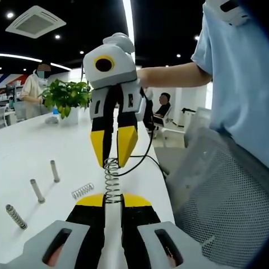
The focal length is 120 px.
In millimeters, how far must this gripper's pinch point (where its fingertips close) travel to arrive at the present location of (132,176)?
192

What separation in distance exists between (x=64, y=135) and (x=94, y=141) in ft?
1.645

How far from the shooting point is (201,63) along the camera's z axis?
26.3cm

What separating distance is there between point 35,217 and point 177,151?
46.96 inches

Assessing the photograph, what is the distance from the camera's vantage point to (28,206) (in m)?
0.129

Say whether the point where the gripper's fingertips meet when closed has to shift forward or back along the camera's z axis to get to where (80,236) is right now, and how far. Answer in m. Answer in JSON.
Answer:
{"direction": "back", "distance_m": 0.074}

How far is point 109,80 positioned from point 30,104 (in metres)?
1.507

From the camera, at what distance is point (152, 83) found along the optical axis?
27.1 centimetres

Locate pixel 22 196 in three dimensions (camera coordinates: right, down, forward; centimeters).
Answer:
(-23.6, 13.8, 14.1)

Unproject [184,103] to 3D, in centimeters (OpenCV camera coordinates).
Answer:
(200.3, -121.2, 426.1)

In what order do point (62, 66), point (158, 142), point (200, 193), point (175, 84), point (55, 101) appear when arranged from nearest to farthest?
point (200, 193) → point (175, 84) → point (55, 101) → point (158, 142) → point (62, 66)

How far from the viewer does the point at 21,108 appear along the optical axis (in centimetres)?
150.4

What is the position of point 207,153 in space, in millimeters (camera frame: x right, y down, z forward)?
(163, 38, 224)

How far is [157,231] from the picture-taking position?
0.049 metres

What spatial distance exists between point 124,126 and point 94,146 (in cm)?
4.3

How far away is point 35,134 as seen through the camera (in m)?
0.496

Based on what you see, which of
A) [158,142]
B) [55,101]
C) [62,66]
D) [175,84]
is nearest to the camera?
[175,84]

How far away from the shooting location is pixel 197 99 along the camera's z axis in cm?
399.1

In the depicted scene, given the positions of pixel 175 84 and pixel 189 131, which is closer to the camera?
pixel 175 84

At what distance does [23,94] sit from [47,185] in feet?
4.605

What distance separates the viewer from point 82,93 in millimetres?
681

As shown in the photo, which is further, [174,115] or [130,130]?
[174,115]

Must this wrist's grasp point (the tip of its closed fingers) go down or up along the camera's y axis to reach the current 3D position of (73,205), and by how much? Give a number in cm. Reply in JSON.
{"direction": "down", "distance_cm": 7.5}

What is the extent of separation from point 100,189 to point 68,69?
6006mm

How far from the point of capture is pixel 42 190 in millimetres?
182

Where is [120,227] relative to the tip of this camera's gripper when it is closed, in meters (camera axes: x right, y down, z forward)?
(-0.001, 0.092, 0.040)

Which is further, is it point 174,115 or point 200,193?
point 174,115
